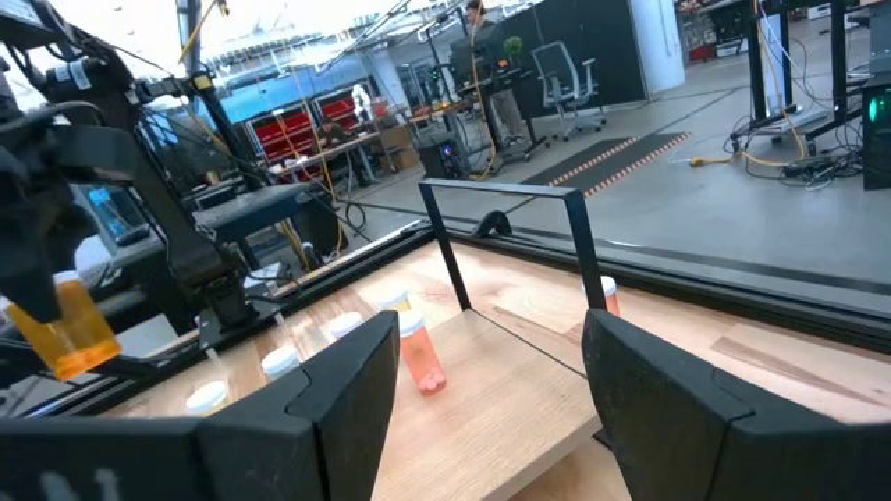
In the end effector frame, the vertical misalignment between the approach axis and the white cap at pixel x=209, y=395 is 0.18 meters down.
To land the fingertips on the pale yellow bottle at pixel x=73, y=341, translate the gripper 0.29 meters to the left, 0.12 meters down and 0.19 meters forward.
Relative to where the gripper currently aims, the small red-filled bottle at pixel x=415, y=347 lies 0.03 meters to the left and 0.14 meters down.
The left/right displacement of the white cap at pixel x=209, y=395 relative to the tool tip is 0.20 meters to the left.
The axial distance from the jaws to the white cap at pixel x=209, y=395 is 0.20 meters.
Only counting the approach direction, the small red-filled bottle at pixel x=415, y=347 is forward of the fingertip plane by 0.20 meters.
